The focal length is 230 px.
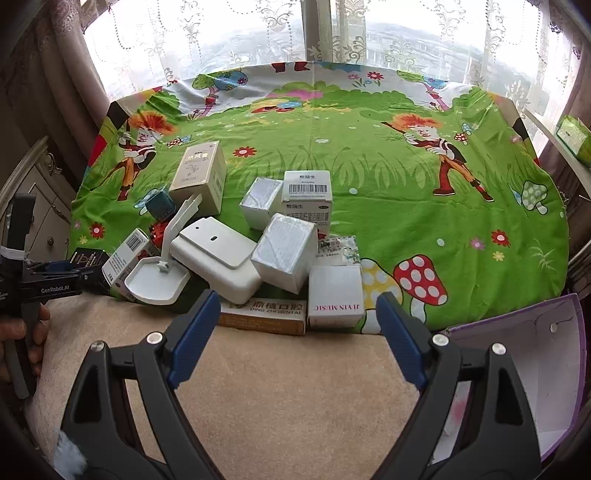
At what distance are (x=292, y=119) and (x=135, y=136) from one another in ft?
1.166

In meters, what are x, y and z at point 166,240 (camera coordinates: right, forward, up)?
(-0.124, 0.189, -0.011)

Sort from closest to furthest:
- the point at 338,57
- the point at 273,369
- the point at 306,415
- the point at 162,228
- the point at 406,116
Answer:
the point at 306,415, the point at 273,369, the point at 162,228, the point at 406,116, the point at 338,57

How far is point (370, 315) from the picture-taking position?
183 mm

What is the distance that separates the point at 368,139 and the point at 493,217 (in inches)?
9.31

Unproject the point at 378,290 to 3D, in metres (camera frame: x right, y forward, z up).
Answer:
(0.074, 0.197, -0.057)

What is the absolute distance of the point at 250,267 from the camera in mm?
184

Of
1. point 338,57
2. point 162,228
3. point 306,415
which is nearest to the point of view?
point 306,415

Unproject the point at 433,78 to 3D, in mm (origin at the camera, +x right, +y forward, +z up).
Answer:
(394, 470, 445)

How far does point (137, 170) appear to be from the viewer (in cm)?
36.2

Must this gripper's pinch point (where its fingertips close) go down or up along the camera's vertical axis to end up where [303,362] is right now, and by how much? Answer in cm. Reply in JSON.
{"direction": "down", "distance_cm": 5.3}

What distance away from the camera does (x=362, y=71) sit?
0.494 meters

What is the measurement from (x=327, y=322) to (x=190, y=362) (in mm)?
110

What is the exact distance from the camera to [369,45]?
1.468ft

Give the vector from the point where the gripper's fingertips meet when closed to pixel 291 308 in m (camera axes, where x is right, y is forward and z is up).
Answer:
(-0.007, 0.044, -0.026)

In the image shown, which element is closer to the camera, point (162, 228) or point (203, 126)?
point (162, 228)

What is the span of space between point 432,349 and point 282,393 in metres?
0.090

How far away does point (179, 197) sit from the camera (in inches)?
9.14

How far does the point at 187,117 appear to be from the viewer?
474 millimetres

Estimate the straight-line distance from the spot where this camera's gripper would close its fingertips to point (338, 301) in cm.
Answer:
4.1

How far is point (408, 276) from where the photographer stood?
20.1 centimetres

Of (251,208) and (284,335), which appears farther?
(251,208)

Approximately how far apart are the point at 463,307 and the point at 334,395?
15.5 cm

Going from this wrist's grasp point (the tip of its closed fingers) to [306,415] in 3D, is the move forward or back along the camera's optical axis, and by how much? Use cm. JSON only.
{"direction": "back", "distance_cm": 3.2}

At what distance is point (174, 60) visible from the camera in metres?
0.480

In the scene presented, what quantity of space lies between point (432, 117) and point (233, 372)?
55.3cm

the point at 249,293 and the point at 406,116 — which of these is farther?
the point at 406,116
